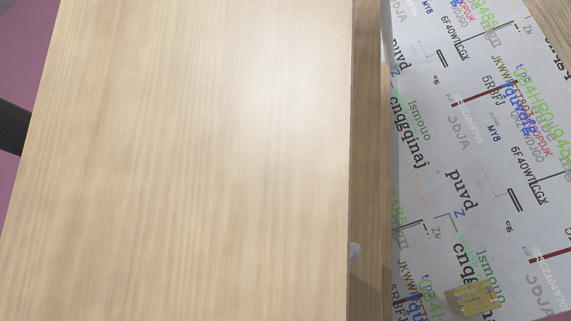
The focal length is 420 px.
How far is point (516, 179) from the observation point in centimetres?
73.7

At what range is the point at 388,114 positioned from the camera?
0.825m

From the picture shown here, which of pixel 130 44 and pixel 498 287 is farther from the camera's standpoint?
pixel 498 287

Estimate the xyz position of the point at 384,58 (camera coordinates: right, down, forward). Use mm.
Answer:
(199, -204, 848)

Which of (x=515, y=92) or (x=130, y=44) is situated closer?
(x=130, y=44)

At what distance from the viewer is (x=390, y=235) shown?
2.484ft

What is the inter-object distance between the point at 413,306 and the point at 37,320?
0.601 metres

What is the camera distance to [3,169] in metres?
2.368

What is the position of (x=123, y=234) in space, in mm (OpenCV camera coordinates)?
(-111, 50, 289)

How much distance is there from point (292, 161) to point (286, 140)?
15 millimetres

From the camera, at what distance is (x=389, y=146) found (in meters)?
0.806

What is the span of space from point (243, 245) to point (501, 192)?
62.4 centimetres

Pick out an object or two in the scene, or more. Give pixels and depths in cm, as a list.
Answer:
- box (472,299): 53.1 cm

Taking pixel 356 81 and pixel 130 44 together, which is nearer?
pixel 130 44

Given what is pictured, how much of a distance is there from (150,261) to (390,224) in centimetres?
56.3

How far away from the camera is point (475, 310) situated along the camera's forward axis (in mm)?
526

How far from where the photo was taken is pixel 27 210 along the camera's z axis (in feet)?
1.045

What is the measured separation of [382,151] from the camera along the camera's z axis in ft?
2.648
